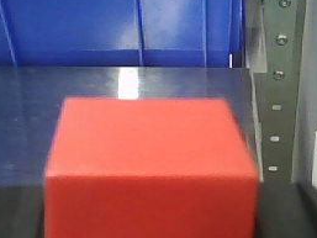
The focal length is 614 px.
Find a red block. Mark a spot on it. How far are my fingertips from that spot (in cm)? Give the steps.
Where the fingertips would meet: pixel (144, 216), depth ≈ 12.0 cm
Red block: pixel (148, 217), depth ≈ 9.4 cm
Ahead = object depth − fingertip depth = 9.4 − 12.0 = -2.6 cm
Right of the fingertips ≈ 0.1 cm
Down from the fingertips ≈ -0.6 cm
Distance = √(ahead² + right² + down²) = √((-2.6)² + 0.1² + (-0.6)²) = 2.7 cm
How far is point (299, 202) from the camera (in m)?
0.104
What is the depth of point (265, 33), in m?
0.682
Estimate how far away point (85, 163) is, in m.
0.092
